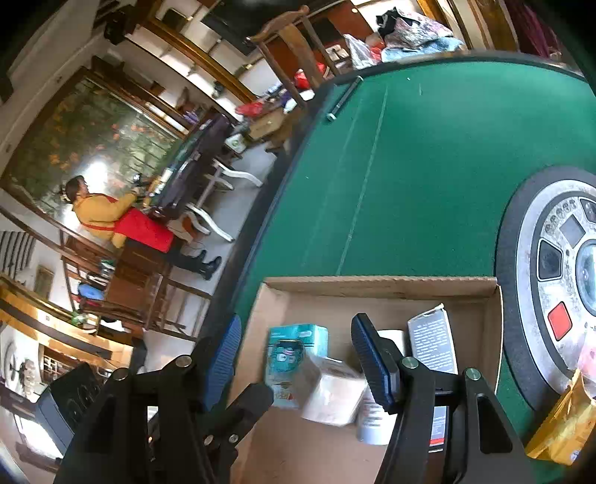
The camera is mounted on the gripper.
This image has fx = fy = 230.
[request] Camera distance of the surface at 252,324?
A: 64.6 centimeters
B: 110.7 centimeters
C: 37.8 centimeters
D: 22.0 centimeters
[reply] D
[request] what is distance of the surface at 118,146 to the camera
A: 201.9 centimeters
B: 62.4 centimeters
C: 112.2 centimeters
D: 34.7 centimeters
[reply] A
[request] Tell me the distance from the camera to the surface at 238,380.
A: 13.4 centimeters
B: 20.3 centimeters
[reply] B
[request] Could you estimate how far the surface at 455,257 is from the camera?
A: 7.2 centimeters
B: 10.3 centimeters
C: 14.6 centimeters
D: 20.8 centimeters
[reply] C
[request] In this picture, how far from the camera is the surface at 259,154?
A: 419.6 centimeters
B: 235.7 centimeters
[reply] B
